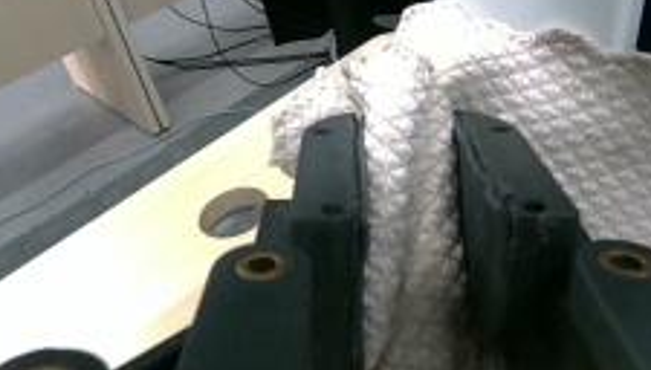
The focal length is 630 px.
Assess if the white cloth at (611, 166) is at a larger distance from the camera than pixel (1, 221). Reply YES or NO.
NO.

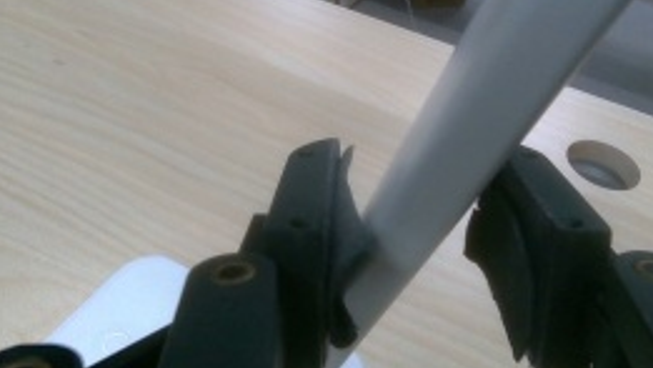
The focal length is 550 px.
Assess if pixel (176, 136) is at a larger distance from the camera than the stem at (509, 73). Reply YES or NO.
YES.

